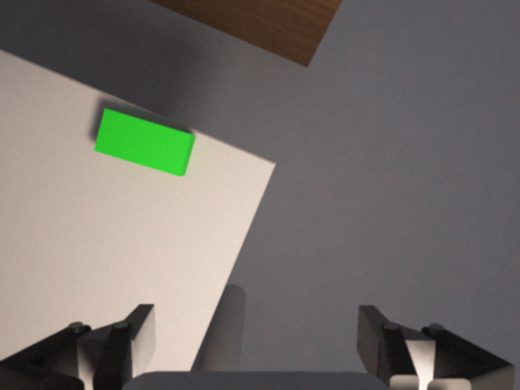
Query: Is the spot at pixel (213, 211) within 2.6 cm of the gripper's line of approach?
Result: No.
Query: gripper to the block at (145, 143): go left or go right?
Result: Left.
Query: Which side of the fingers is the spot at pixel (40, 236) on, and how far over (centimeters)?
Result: Left by 22.7 cm.
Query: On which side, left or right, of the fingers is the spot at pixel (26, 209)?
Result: Left.
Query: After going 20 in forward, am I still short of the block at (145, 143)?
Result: No.
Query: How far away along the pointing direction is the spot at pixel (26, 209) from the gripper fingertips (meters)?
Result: 0.272 m.
